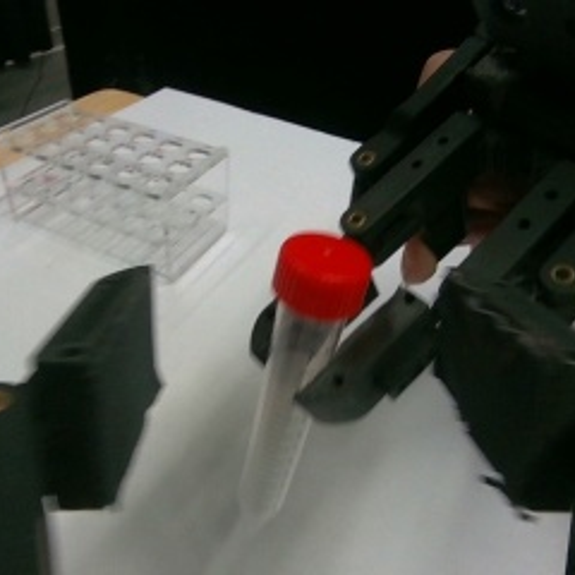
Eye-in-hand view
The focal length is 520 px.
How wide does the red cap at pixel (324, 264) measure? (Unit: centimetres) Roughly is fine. 2 centimetres
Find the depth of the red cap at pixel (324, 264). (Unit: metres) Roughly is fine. 0.11 metres
